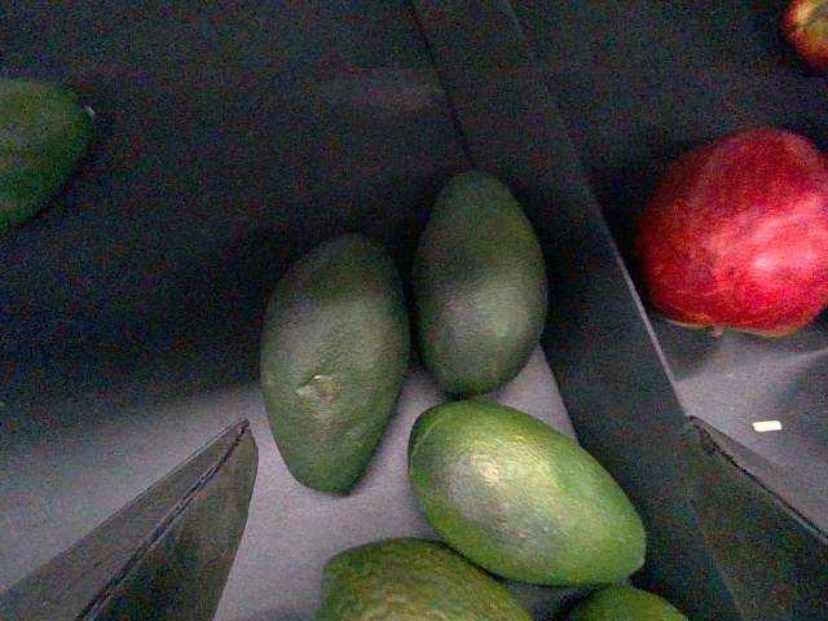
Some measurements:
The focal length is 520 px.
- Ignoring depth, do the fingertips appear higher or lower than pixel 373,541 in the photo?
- In the photo, the fingertips appear higher than pixel 373,541.
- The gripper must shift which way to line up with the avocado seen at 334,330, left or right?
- For the avocado seen at 334,330, it's left.
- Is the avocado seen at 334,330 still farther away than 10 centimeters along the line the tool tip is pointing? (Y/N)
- N
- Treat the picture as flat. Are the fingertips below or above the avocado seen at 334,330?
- The fingertips appear below the avocado seen at 334,330 in the picture.
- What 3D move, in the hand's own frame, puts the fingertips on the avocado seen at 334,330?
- Move the gripper 3.6 centimeters to the left, 2.6 centimeters down and 8.0 centimeters forward.
